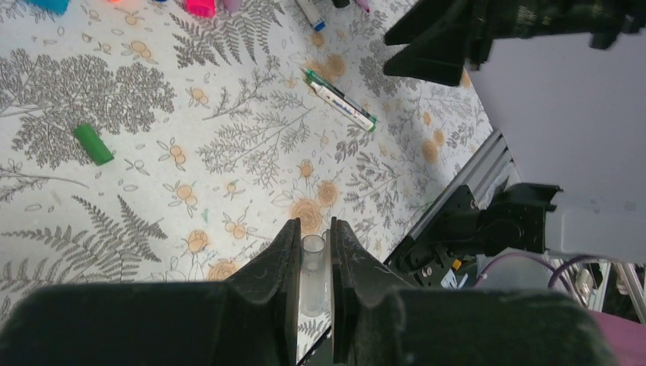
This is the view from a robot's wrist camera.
i need the depth for pixel <169, 88>
Answer in a sentence. The camera is separated from pixel <169, 88> by 29.2 cm.
Estimate, in the real 3D scene, the distance from pixel <273, 231> to pixel <256, 49>. Answer in a sentence. distance from pixel <273, 231> to pixel <256, 49> is roughly 19.7 cm
Pixel <474, 262> nearer to the lens than pixel <490, 198>? Yes.
Range to pixel <256, 49>? Answer in a sentence. The depth of pixel <256, 49> is 35.5 cm.
Calculate the distance from pixel <17, 171> to pixel <490, 198>. Answer in a sentence. Taking depth into account, pixel <17, 171> and pixel <490, 198> are 64.4 cm apart.
Between pixel <17, 171> and pixel <273, 231>, which is at greater depth? Answer in a sentence. Comparing how far pixel <17, 171> and pixel <273, 231> are from the camera, the farther is pixel <273, 231>.
Let me know the depth of pixel <524, 75>. Answer in a sentence. From the lens, pixel <524, 75> is about 60.5 cm away.
